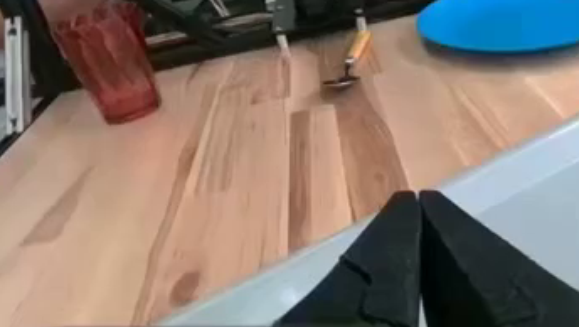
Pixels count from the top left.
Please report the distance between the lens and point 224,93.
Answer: 62.5 cm.
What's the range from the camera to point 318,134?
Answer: 48.8 cm.
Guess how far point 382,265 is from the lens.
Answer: 7.3 cm.
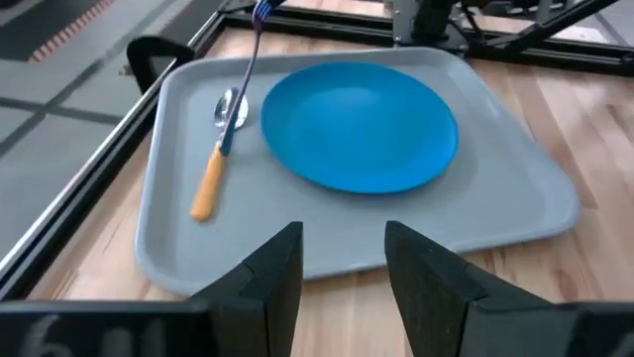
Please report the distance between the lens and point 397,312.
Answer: 27.6 cm.
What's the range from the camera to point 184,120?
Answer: 41.9 cm.
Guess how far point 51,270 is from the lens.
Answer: 28.4 cm.
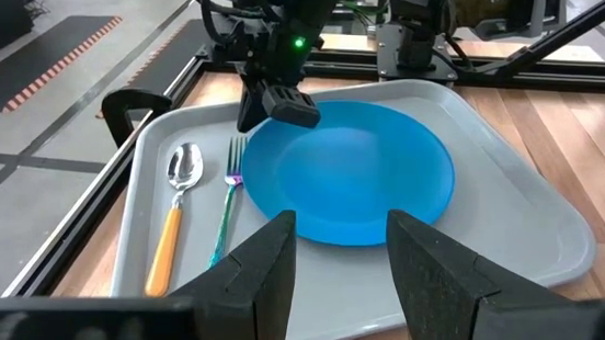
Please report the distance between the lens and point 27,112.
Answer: 209.3 cm.
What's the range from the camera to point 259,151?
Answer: 44.7 cm.
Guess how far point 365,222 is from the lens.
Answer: 37.5 cm.
